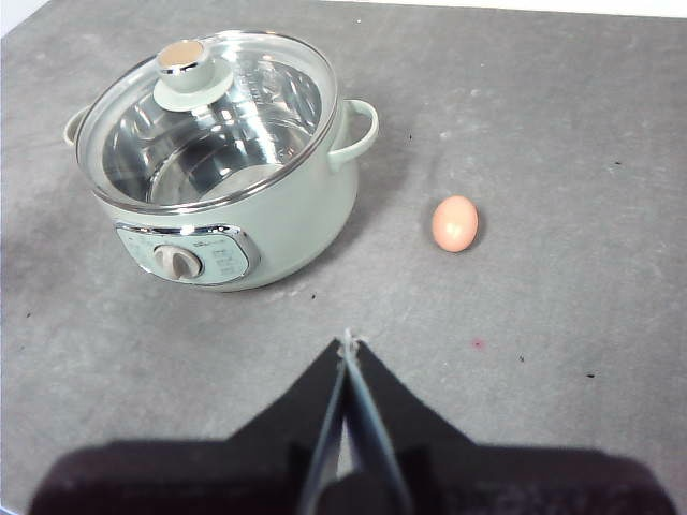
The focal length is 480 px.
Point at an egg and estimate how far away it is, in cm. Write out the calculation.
Location: (455, 223)
Endpoints: (455, 195), (455, 252)
Apparent span = 252 - 195 = 57 px
Actual span ≈ 5.5 cm
Depth = focal length · actual span / apparent span = 480 · 5.5 / 57 = 46.3 cm
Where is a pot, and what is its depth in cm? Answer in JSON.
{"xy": [219, 161], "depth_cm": 53.6}
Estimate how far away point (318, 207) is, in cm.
42.3
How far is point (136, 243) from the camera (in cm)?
40.5
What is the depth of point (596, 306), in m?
0.417
